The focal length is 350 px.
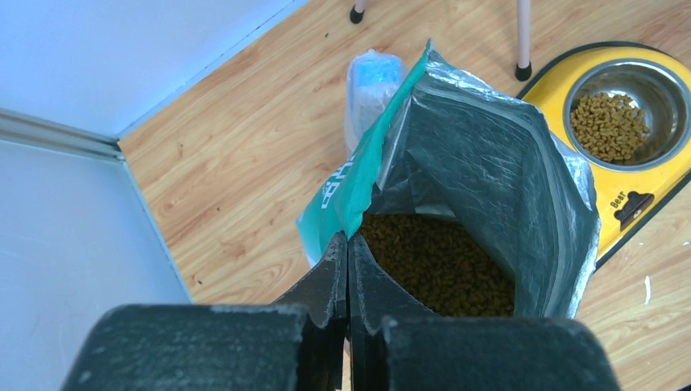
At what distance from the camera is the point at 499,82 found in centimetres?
47.7

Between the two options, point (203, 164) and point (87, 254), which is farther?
point (203, 164)

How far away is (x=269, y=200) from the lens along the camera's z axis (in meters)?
0.536

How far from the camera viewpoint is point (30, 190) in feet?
1.518

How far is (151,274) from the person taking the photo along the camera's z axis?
0.554 m

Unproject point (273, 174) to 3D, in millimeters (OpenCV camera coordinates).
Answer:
(-120, -37, 537)

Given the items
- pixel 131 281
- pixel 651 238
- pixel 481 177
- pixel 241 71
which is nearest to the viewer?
pixel 481 177

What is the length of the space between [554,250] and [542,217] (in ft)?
0.053

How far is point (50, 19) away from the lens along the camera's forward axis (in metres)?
0.403

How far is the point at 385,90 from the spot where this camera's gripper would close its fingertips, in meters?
0.190

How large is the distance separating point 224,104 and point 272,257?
25.6cm

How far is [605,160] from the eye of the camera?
1.398 ft

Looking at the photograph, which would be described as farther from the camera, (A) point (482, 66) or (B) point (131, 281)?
(B) point (131, 281)

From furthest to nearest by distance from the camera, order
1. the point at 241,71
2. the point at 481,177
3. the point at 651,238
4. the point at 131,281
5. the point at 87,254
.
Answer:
1. the point at 241,71
2. the point at 131,281
3. the point at 87,254
4. the point at 651,238
5. the point at 481,177

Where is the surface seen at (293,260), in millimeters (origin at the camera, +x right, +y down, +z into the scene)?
(-86, 90, 521)

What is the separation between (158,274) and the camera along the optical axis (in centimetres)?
56.1

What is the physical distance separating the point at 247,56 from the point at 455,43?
1.054ft

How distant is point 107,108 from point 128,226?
0.192 meters

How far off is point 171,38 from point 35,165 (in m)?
0.262

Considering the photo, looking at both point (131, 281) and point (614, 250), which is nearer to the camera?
point (614, 250)

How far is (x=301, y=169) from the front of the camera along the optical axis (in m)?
0.528

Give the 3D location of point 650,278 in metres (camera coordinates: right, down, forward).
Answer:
(0.364, 0.096, 0.423)

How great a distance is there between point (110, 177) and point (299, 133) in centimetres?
34.4

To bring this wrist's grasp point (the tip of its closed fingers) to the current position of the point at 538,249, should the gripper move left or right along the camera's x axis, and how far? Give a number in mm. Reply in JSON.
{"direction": "right", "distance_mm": 88}

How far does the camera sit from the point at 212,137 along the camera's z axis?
22.19 inches

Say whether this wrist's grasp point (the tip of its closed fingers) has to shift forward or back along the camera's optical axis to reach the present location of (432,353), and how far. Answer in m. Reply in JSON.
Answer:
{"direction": "back", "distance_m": 0.118}

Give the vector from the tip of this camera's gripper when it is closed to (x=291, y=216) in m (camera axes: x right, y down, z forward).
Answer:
(-0.089, 0.008, 0.377)
